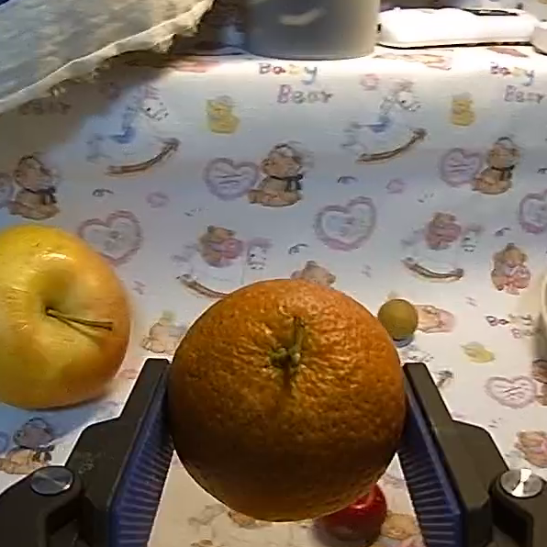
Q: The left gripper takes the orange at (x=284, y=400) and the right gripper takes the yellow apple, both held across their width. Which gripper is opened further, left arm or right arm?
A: right arm
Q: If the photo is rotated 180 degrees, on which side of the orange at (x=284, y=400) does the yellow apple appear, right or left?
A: right
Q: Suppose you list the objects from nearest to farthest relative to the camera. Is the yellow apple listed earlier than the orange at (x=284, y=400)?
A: no
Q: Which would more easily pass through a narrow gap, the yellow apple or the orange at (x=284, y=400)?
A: the orange
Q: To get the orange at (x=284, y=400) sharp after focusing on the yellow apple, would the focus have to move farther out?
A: no
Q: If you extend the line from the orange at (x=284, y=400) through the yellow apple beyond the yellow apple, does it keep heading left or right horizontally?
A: left
